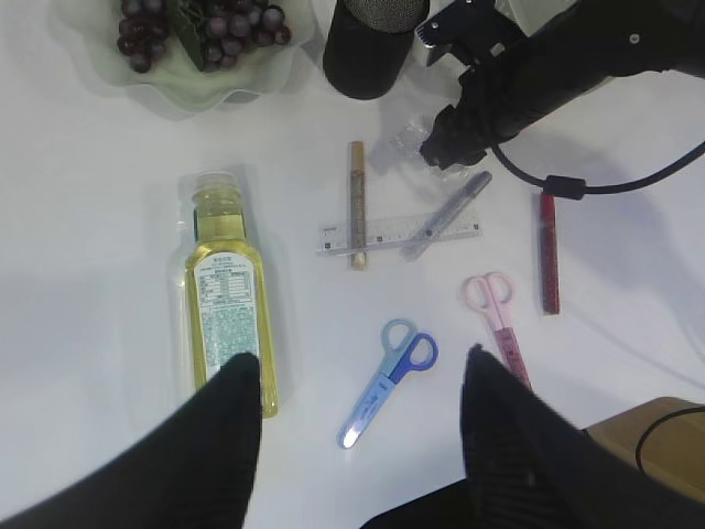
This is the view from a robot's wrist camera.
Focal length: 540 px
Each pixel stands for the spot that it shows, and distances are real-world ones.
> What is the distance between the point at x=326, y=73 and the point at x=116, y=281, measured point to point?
0.285 meters.
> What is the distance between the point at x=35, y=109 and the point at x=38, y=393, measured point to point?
0.246 meters.
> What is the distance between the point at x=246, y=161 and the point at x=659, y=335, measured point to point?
0.443 meters.
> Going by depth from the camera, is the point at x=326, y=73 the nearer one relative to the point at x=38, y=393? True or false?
False.
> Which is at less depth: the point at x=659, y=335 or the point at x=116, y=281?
The point at x=116, y=281.
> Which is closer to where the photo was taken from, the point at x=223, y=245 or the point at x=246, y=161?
The point at x=223, y=245.
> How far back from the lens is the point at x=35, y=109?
0.484 meters.
